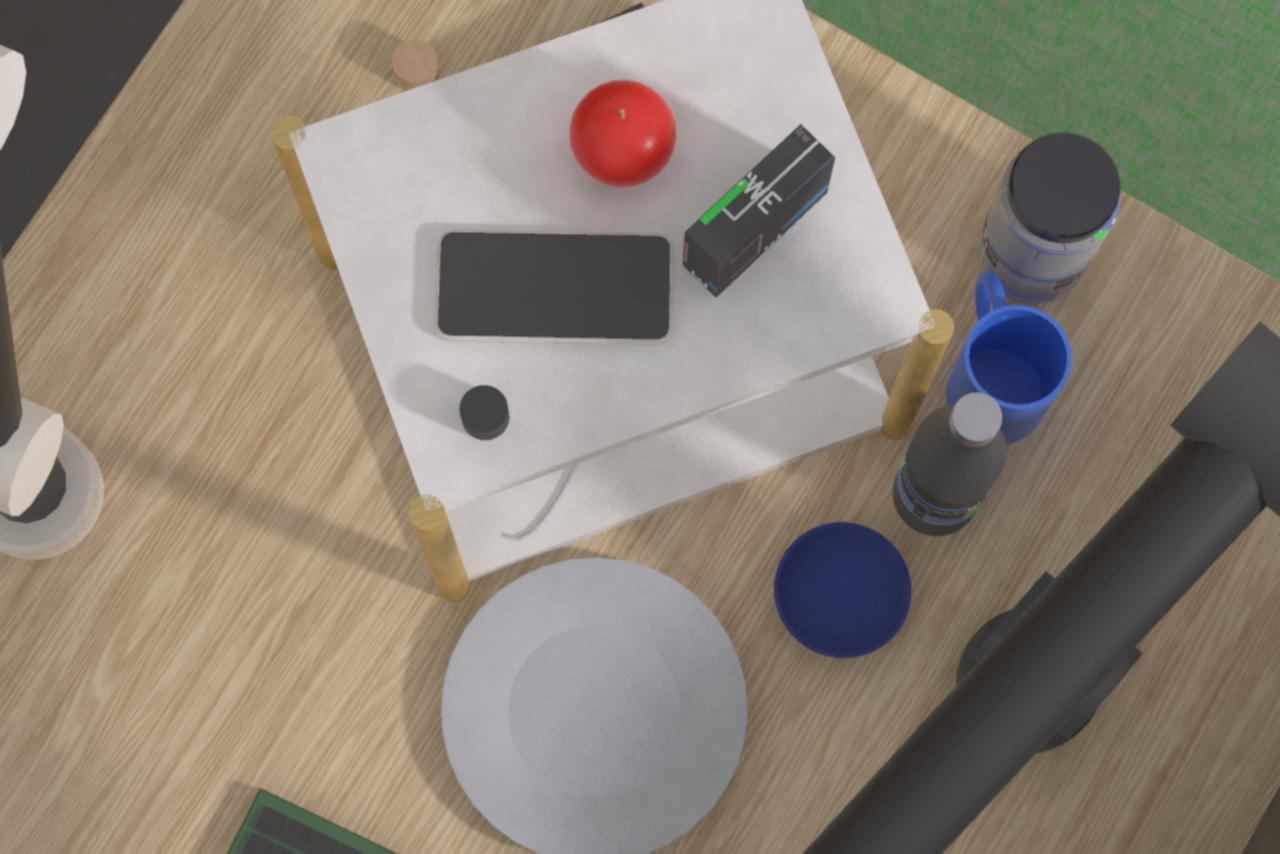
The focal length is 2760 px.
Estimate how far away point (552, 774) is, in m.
1.845
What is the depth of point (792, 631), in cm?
185.1
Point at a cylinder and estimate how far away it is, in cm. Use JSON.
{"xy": [415, 64], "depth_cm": 193.4}
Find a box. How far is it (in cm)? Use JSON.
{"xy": [758, 210], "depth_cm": 159.1}
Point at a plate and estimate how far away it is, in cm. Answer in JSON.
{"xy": [594, 709], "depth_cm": 185.5}
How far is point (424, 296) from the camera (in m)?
1.651
